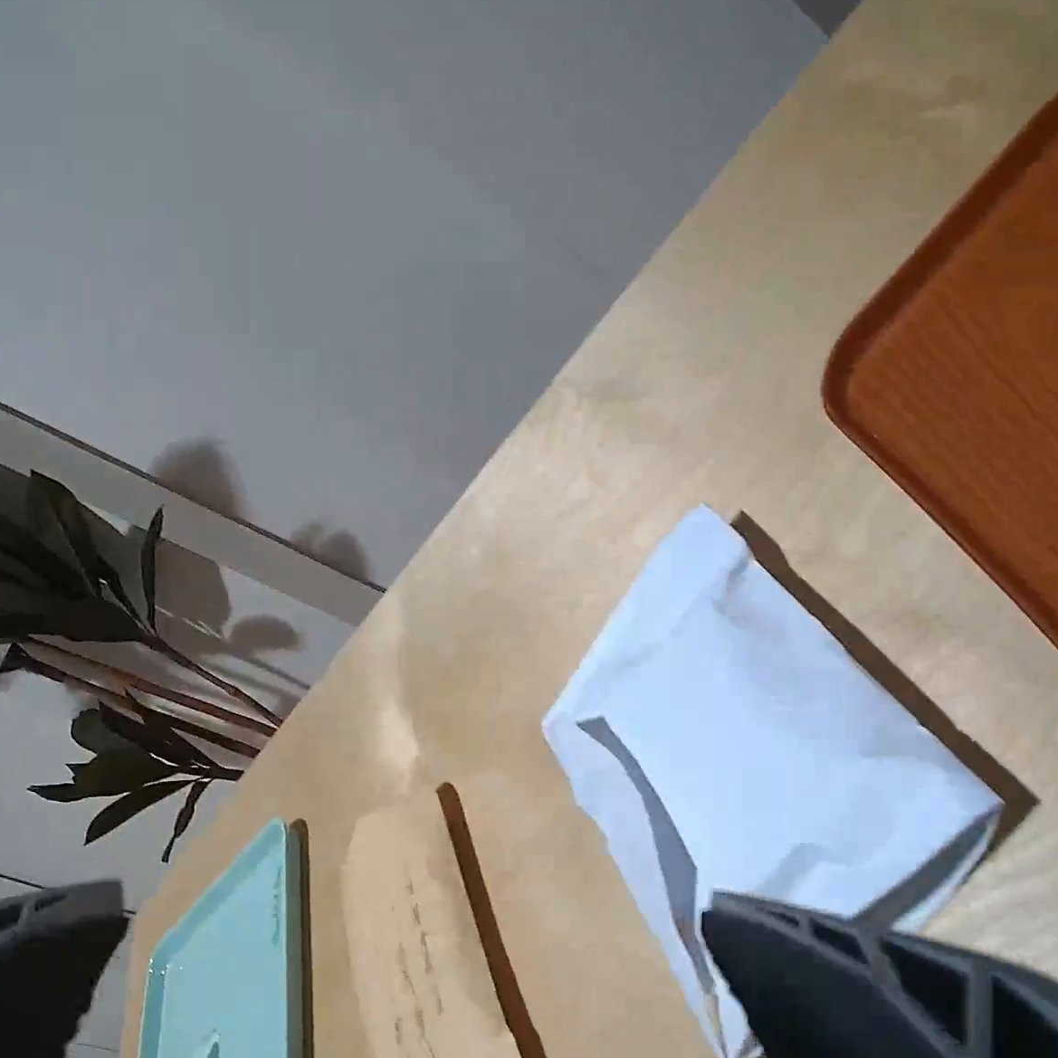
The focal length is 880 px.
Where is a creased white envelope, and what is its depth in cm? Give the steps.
Pixel: (733, 755)
Endpoints: (630, 892), (858, 666)
Size in pixels = sqrt((858 - 630)^2 + (892 - 666)^2) = 321 px
True size ≈ 10.7 cm
Depth = focal length * true size / size in pixels = 880 * 10.7 / 321 = 29.3 cm
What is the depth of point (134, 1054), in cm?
73.1
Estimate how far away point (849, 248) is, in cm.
36.2
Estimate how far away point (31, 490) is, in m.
1.379
